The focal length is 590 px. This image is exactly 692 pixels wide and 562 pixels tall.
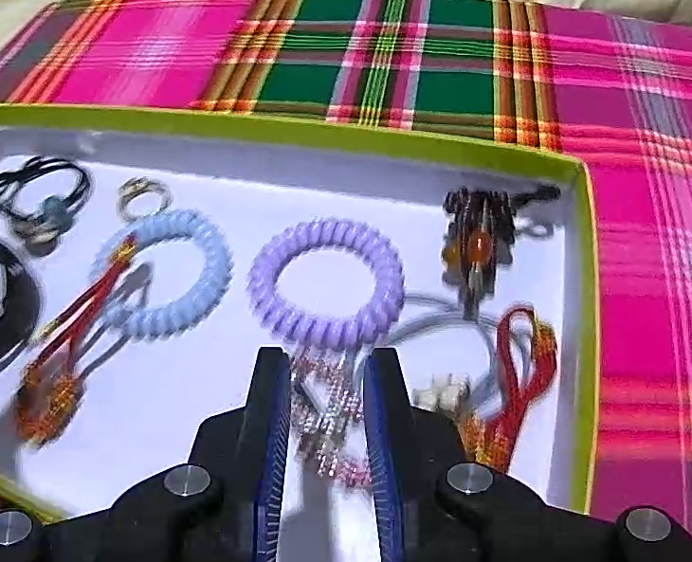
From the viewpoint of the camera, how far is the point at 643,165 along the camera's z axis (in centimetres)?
22.9

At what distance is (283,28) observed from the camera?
30.5cm

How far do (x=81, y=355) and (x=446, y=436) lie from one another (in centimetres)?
14.8

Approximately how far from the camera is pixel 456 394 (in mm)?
173

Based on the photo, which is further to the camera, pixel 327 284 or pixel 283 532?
pixel 327 284

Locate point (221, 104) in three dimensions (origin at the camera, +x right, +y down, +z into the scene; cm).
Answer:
(-6.1, -8.6, 27.1)

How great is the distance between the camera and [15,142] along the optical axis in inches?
10.03

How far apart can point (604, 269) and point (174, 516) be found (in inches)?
7.02

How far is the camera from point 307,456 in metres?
0.170

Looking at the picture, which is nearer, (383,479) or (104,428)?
(383,479)

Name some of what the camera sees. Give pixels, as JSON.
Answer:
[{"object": "red cord", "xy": [526, 372]}, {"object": "pink beaded bracelet", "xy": [332, 410]}]

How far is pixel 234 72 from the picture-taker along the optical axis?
28.6cm

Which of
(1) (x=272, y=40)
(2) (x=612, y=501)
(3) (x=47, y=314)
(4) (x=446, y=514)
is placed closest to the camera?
(4) (x=446, y=514)

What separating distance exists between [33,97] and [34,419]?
0.208 meters

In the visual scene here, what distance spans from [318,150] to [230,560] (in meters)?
0.171

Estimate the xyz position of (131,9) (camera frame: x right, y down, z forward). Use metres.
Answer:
(-0.142, -0.178, 0.338)

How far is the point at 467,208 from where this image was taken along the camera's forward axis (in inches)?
7.43

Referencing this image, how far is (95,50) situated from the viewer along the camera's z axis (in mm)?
313
